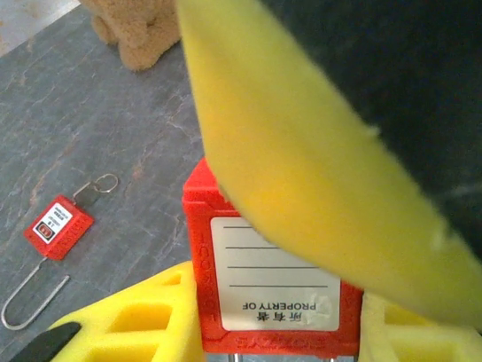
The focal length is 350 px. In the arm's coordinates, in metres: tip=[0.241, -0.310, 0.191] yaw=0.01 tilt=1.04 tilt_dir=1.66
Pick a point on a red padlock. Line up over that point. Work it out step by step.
Red padlock: pixel (266, 277)
Going straight down, the gripper lands at: (283, 279)
Gap right in the image ≈ 0.000 m
Gap up in the image ≈ -0.005 m
Image right, in the arm's axes = (cos(yaw), sin(yaw)) = (cos(0.01), sin(0.01)) = (1.000, 0.010)
Image up, in the arm's axes = (-sin(yaw), cos(yaw)) = (-0.010, 1.000)
Move = gap right × image right + gap up × image up = 0.000 × (1.000, 0.010) + (-0.005) × (-0.010, 1.000) = (0.000, -0.005) m
Target = tip + move = (0.241, -0.310) + (0.000, -0.005) = (0.241, -0.315) m
Distance to move = √(0.000² + (-0.005)²) = 0.005 m
Lined up to begin with (within 0.02 m)? 0.005 < 0.02, so yes
